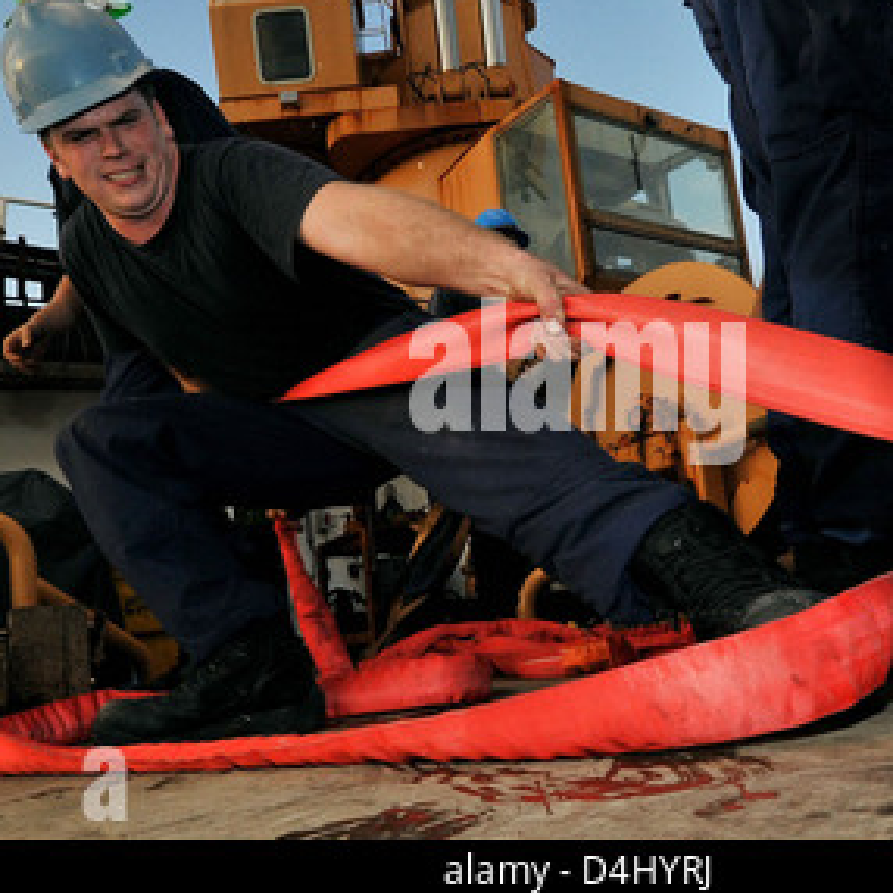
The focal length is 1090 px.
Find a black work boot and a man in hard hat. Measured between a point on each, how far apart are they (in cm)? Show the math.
Black work boot: pixel (226, 694), depth ≈ 141.7 cm
Man in hard hat: pixel (266, 329), depth ≈ 156.4 cm
Gap across the image ≈ 48.6 cm
Depth gap = 156.4 - 141.7 = 14.7 cm
Total distance = √(gap across the image² + depth gap²) = √(48.6² + 14.7²) = 50.8 cm
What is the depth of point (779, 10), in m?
1.503
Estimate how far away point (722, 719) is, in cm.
101.0
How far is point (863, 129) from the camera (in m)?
1.462
